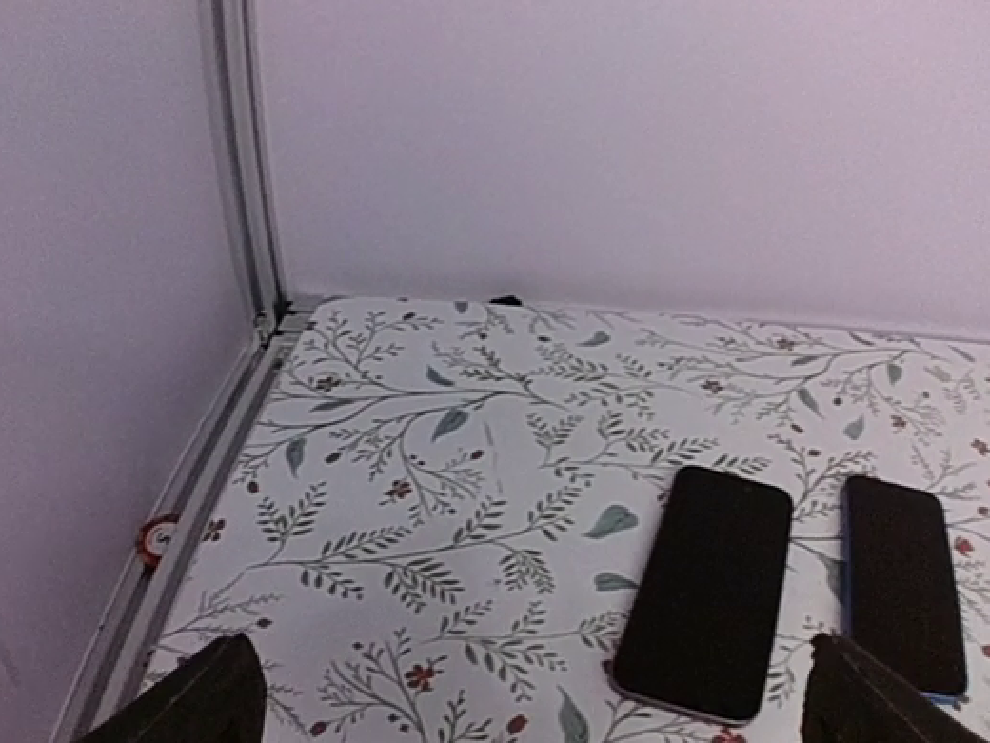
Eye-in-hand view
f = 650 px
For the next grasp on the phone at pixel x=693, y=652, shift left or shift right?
Right
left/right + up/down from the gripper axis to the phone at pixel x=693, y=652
Right: 7 cm, down: 15 cm
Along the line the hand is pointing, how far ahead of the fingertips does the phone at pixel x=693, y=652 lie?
12 cm
